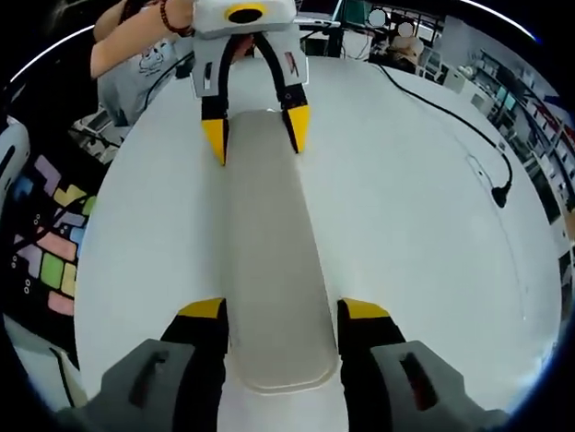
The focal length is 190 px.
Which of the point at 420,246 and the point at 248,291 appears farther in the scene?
the point at 420,246

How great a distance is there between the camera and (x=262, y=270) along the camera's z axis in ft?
0.340

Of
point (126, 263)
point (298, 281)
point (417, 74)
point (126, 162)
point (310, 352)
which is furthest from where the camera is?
point (417, 74)

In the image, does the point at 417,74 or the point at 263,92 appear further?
the point at 417,74

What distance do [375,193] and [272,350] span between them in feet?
0.501

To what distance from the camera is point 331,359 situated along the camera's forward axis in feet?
0.256

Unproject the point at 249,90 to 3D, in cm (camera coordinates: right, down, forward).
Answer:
(-6.3, -20.9, 27.3)

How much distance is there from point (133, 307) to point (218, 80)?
0.203 meters

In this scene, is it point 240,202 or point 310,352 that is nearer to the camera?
point 310,352

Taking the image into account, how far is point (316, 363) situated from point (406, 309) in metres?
0.085

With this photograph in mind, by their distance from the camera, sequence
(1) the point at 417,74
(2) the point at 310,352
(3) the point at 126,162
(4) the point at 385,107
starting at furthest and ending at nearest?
(1) the point at 417,74, (4) the point at 385,107, (3) the point at 126,162, (2) the point at 310,352

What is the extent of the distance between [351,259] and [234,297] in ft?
0.285

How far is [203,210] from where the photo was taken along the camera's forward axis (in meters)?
0.155

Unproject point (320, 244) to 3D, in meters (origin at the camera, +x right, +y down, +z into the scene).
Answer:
(0.024, 0.021, 0.142)

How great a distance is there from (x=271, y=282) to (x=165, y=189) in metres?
0.145

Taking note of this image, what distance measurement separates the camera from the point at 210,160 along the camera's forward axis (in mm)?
186

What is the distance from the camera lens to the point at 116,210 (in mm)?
154

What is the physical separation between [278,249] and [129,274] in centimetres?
13.6

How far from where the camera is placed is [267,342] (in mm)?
82

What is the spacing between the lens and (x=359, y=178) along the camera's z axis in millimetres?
176

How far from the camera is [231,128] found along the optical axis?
167 mm

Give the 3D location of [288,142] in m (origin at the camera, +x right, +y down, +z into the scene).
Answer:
(0.001, -0.063, 0.160)

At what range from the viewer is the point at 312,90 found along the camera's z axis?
0.276 meters
